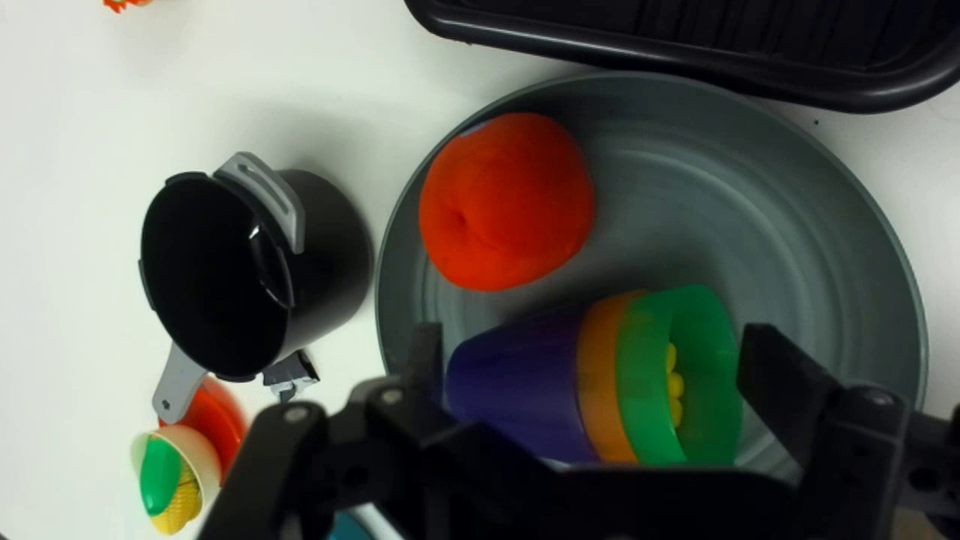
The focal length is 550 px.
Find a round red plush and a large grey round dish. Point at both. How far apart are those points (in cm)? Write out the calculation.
Round red plush: pixel (506, 202), depth ≈ 21.5 cm
Large grey round dish: pixel (750, 196), depth ≈ 23.5 cm
Difference across the image ≈ 10.5 cm
Depth difference = 23.5 - 21.5 = 2.0 cm
Total distance = √(difference across the image² + depth difference²) = √(10.5² + 2.0²) = 10.7 cm
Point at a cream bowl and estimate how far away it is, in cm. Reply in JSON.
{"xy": [199, 450], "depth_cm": 43.3}
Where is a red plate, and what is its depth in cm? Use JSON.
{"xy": [218, 413], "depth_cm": 44.6}
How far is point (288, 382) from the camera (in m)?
0.403
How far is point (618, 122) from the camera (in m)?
0.251
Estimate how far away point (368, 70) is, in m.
0.322
